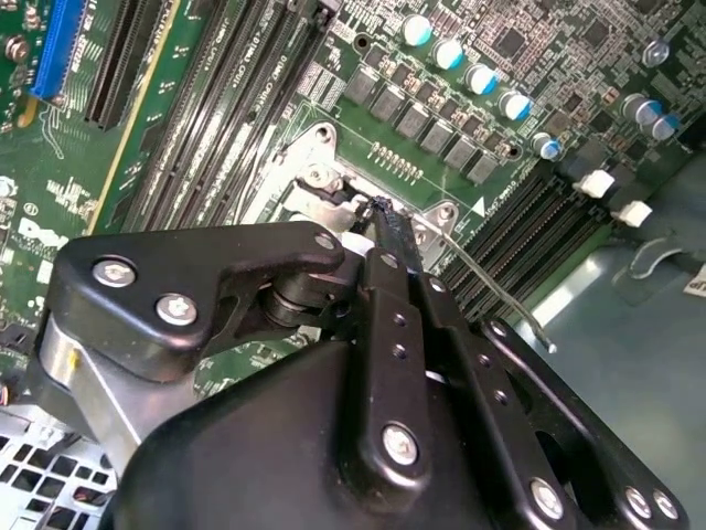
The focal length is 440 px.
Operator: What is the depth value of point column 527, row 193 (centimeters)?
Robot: It's about 16.6 centimeters away.
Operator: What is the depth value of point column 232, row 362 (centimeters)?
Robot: It's about 21.7 centimeters away.
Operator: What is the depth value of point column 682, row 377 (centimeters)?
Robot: It's about 13.5 centimeters away.
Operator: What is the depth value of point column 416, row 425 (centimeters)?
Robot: It's about 6.9 centimeters away.
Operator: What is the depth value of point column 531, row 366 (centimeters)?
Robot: It's about 11.4 centimeters away.
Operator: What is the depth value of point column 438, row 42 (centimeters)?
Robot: It's about 13.9 centimeters away.
